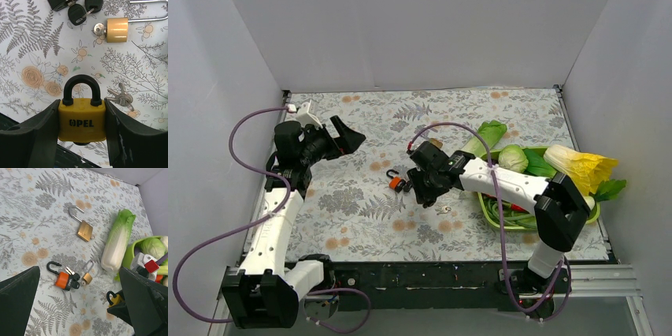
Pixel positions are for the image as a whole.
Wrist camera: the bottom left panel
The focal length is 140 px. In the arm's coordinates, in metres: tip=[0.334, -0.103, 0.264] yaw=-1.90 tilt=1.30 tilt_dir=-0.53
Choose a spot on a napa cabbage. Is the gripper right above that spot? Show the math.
Napa cabbage: at (117, 243)
Going straight down, the gripper lands at: (23, 288)
Error right in the image ≈ 0.274 m
Error up in the image ≈ 0.167 m
Image right, in the arm's axes = (cos(yaw), sin(yaw)) = (cos(-1.90), sin(-1.90)) = (-0.323, -0.946)
Image up, in the arm's axes = (-sin(yaw), cos(yaw)) = (0.946, -0.323)
Move = error right * image right + error up * image up = 0.274 * (-0.323, -0.946) + 0.167 * (0.946, -0.323) = (0.069, -0.313) m
New position = tip + move = (0.334, -0.103) + (0.069, -0.313) = (0.403, -0.416) m
Length of the move = sqrt(0.069^2 + (-0.313)^2) = 0.321 m
Lined up (within 0.02 m)? 0.321 >= 0.02, so no
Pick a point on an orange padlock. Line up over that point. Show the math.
Orange padlock: at (63, 280)
Going straight down, the gripper lands at: (23, 288)
Error right in the image ≈ 0.098 m
Error up in the image ≈ 0.026 m
Image right, in the arm's axes = (cos(yaw), sin(yaw)) = (cos(-1.90), sin(-1.90)) = (-0.323, -0.946)
Image up, in the arm's axes = (-sin(yaw), cos(yaw)) = (0.946, -0.323)
Move = error right * image right + error up * image up = 0.098 * (-0.323, -0.946) + 0.026 * (0.946, -0.323) = (-0.007, -0.101) m
New position = tip + move = (0.334, -0.103) + (-0.007, -0.101) = (0.327, -0.204) m
Length of the move = sqrt((-0.007)^2 + (-0.101)^2) = 0.101 m
Lined up before the move (within 0.02 m)? 0.101 >= 0.02, so no
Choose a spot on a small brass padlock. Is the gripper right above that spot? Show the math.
Small brass padlock: at (87, 278)
Going straight down, the gripper lands at: (23, 288)
Error right in the image ≈ 0.188 m
Error up in the image ≈ 0.044 m
Image right, in the arm's axes = (cos(yaw), sin(yaw)) = (cos(-1.90), sin(-1.90)) = (-0.323, -0.946)
Image up, in the arm's axes = (-sin(yaw), cos(yaw)) = (0.946, -0.323)
Move = error right * image right + error up * image up = 0.188 * (-0.323, -0.946) + 0.044 * (0.946, -0.323) = (-0.019, -0.192) m
New position = tip + move = (0.334, -0.103) + (-0.019, -0.192) = (0.315, -0.295) m
Length of the move = sqrt((-0.019)^2 + (-0.192)^2) = 0.193 m
Lined up (within 0.02 m)? 0.193 >= 0.02, so no
